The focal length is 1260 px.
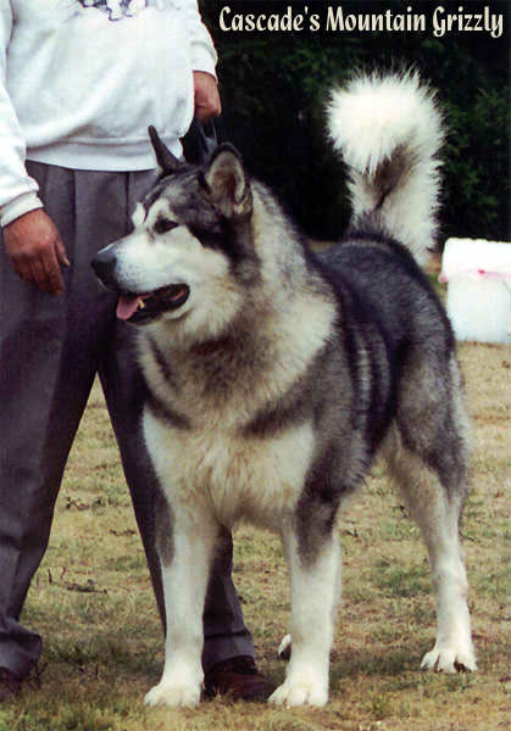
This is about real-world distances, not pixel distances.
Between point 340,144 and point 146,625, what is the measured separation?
174 centimetres

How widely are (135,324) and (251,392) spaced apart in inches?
13.8

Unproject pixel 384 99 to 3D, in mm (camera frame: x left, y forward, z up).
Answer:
(-438, 4273, 902)

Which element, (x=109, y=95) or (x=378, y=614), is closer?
(x=109, y=95)

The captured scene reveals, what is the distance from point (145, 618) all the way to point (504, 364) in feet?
18.0

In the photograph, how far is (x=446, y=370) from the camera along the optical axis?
405 centimetres

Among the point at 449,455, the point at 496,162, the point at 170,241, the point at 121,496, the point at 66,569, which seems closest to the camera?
the point at 170,241

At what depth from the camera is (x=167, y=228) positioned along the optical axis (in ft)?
10.4

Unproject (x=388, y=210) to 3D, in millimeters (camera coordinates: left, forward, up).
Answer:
(-467, 4430, 546)

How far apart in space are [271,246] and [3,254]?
2.31 ft

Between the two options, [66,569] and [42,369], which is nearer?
[42,369]

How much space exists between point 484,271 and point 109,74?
23.5 feet

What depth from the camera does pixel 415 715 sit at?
10.8ft

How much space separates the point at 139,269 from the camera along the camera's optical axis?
10.2 ft

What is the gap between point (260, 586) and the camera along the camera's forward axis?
463 cm

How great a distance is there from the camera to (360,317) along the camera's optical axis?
3652 millimetres

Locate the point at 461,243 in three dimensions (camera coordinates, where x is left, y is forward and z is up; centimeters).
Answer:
(-170, 1042, 101)

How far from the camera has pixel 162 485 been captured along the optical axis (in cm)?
338

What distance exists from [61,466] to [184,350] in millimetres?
513

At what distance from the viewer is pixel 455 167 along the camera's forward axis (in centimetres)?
1612

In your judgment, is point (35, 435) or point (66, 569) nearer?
point (35, 435)

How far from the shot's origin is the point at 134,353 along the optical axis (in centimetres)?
346

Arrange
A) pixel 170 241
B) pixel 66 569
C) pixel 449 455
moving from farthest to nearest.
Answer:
pixel 66 569
pixel 449 455
pixel 170 241
